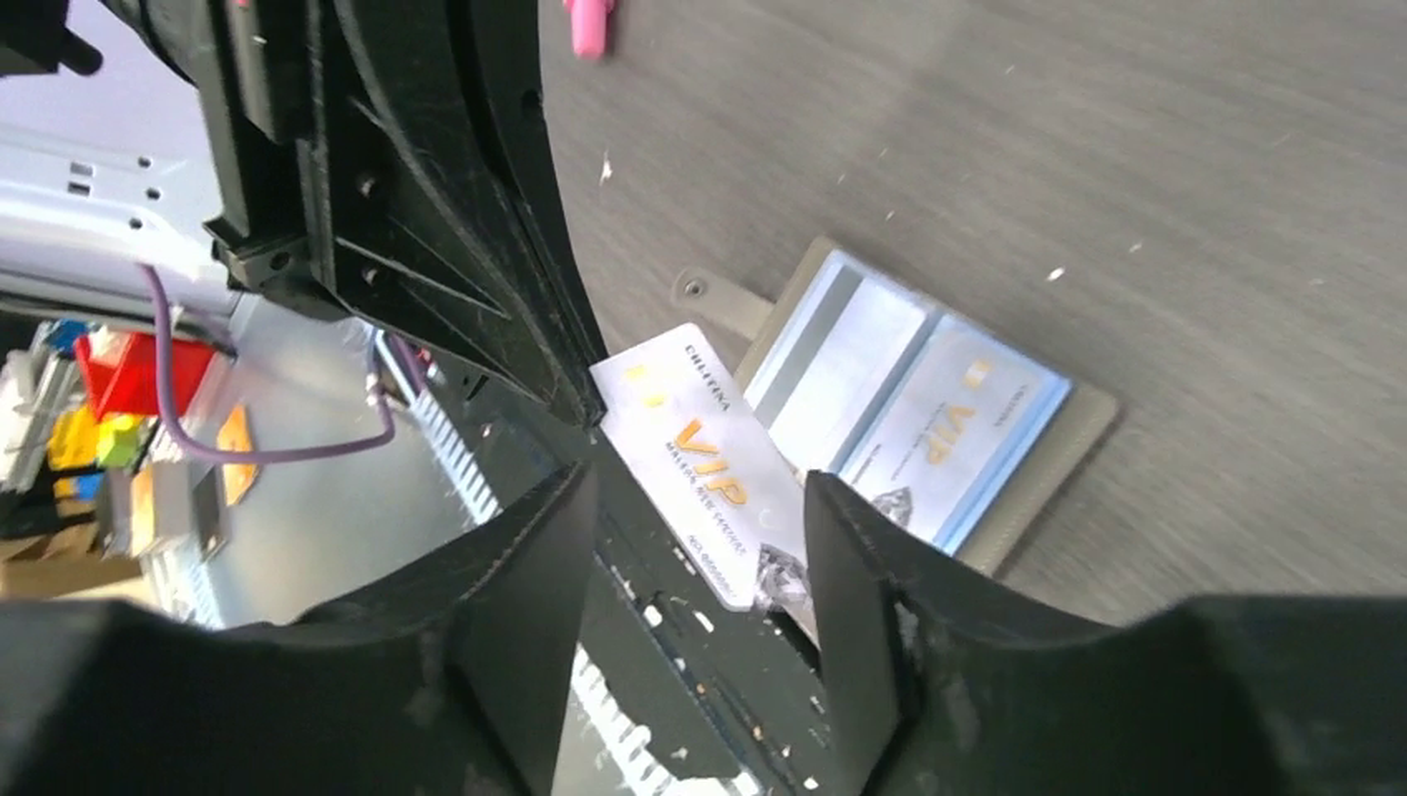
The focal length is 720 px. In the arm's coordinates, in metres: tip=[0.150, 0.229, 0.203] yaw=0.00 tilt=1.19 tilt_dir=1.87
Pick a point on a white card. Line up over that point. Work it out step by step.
White card: pixel (691, 440)
Going straight down, the gripper lands at: (784, 494)
Offset right in the image ≈ -0.021 m
Offset up in the image ≈ 0.014 m
Image right, in the arm's axes = (cos(yaw), sin(yaw)) = (cos(0.00), sin(0.00)) = (1.000, 0.000)
Image up, in the arm's axes = (-sin(yaw), cos(yaw)) = (0.000, 1.000)
Move = offset right × image right + offset up × image up = -0.021 × (1.000, 0.000) + 0.014 × (0.000, 1.000) = (-0.021, 0.014) m
Goal = tip + move = (0.150, 0.229) + (-0.021, 0.014) = (0.129, 0.243) m
Length of the move = √((-0.021)² + 0.014²) = 0.025 m
Lined up already (within 0.02 m)? 0.025 ≥ 0.02, so no
